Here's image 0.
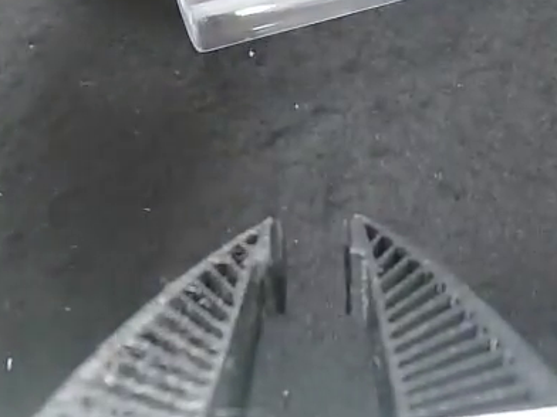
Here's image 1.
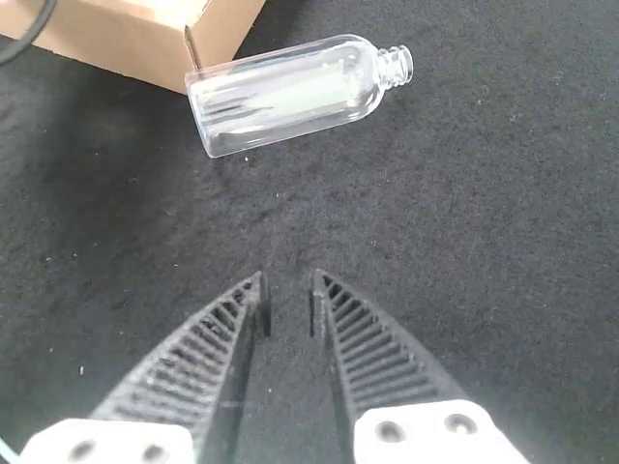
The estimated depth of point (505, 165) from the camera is 228 millimetres.
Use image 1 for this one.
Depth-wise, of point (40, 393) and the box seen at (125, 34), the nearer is point (40, 393).
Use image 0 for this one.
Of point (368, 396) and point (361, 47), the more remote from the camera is point (361, 47).
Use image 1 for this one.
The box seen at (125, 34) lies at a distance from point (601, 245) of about 254 millimetres.
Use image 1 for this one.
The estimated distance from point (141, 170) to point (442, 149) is 158 millimetres.
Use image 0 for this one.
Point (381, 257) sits 129 millimetres from the camera.
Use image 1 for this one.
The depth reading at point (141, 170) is 228 millimetres.
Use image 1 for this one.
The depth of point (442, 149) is 231 millimetres.
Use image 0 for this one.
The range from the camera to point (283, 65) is 226 millimetres.
